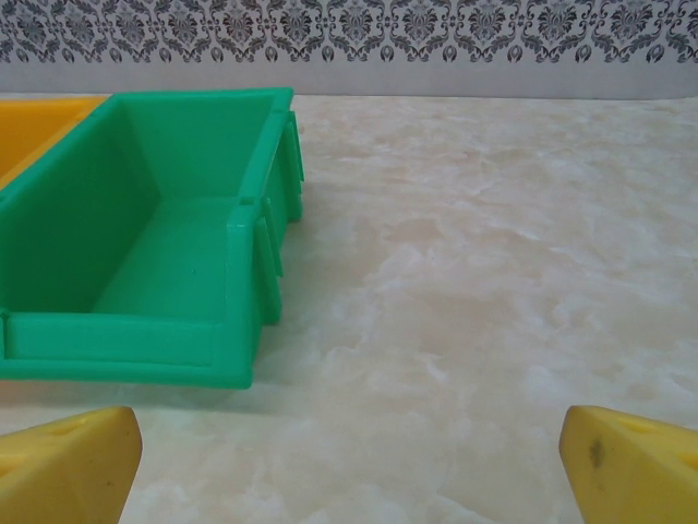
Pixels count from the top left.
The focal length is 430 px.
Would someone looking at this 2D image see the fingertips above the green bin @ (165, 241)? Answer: No.
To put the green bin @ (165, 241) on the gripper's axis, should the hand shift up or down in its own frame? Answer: Down.
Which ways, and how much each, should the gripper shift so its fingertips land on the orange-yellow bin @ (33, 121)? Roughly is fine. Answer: 209 millimetres left, 37 millimetres up and 227 millimetres forward.
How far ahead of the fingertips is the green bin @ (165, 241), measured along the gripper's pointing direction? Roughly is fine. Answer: 195 millimetres.
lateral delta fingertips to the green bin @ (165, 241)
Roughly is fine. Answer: 122 millimetres left.
